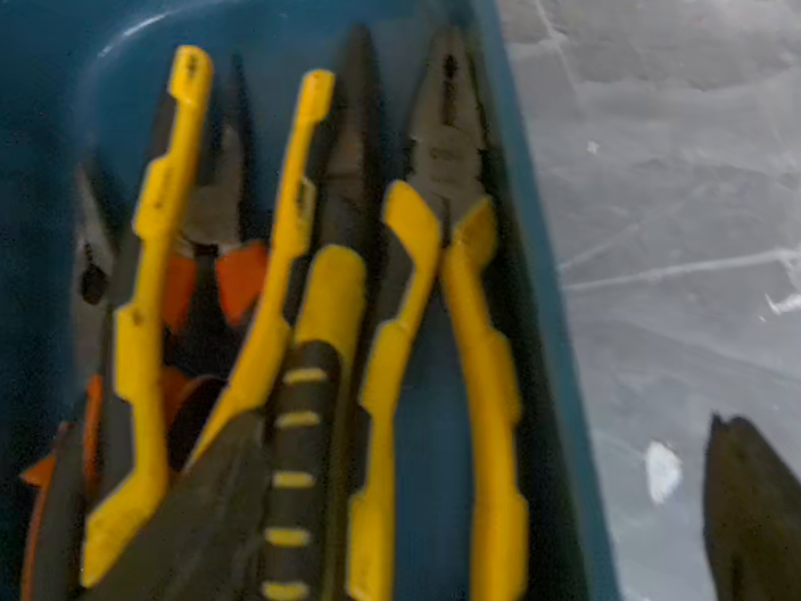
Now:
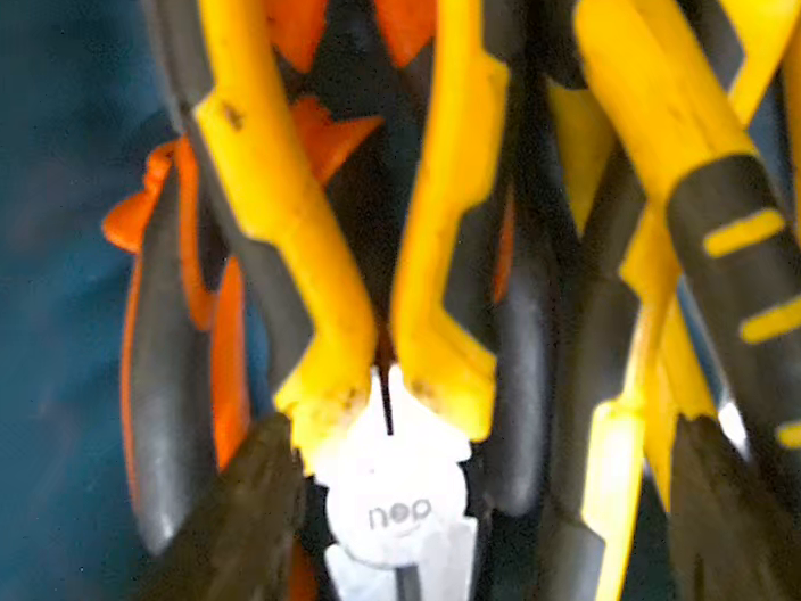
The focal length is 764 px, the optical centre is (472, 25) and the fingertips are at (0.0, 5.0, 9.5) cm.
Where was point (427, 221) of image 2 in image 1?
[243, 387]
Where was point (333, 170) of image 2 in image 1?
[176, 404]
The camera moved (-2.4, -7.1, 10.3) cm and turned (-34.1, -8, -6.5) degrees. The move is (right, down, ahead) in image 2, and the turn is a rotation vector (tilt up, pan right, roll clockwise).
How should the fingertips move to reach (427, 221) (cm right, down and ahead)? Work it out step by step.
In image 1: (243, 387)
Lens distortion: small, but non-square pixels can throw off triangulation
Estimated depth ≈ 10.8 cm
Right of the camera ≈ -0.6 cm
Down from the camera ≈ 2.6 cm
From the fingertips = (right, down, depth) - fingertips = (-0.6, 2.6, 10.8) - (0.0, 5.0, 9.5) = (-0.6, -2.4, 1.3) cm
Between the fingers? no
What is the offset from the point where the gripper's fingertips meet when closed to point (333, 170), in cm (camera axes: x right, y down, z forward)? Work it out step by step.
In image 1: (176, 404)
Lens distortion: small, but non-square pixels can throw off triangulation
Estimated depth ≈ 12.4 cm
Right of the camera ≈ -2.3 cm
Down from the camera ≈ 2.2 cm
From the fingertips = (right, down, depth) - fingertips = (-2.3, 2.2, 12.4) - (0.0, 5.0, 9.5) = (-2.3, -2.8, 2.9) cm
Between the fingers? no
